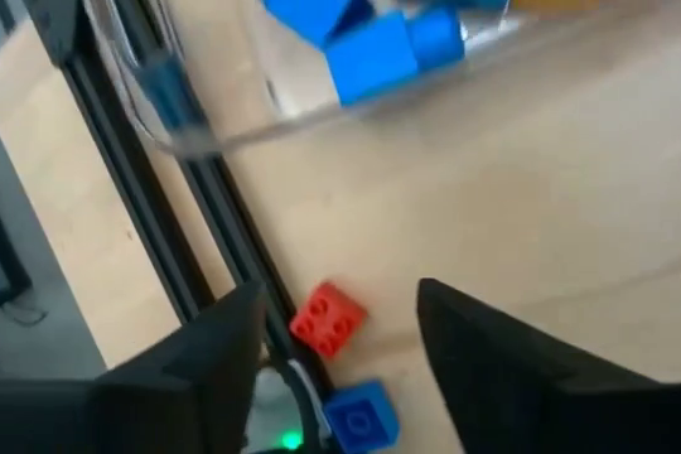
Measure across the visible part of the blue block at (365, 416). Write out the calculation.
Real size ~ 4.0 cm
Endpoints: (330, 428), (394, 407)
Size in pixels = sqrt((394 - 330)**2 + (428 - 407)**2) = 67 px
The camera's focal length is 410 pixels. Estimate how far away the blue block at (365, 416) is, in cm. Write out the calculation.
Distance = focal length * real size / size in pixels = 410 * 4.0 / 67 = 24.5 cm
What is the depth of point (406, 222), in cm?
22.4
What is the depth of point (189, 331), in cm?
7.5
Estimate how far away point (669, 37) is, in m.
0.17
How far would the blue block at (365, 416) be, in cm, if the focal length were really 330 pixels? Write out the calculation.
Distance = focal length * real size / size in pixels = 330 * 4.0 / 67 = 19.7 cm
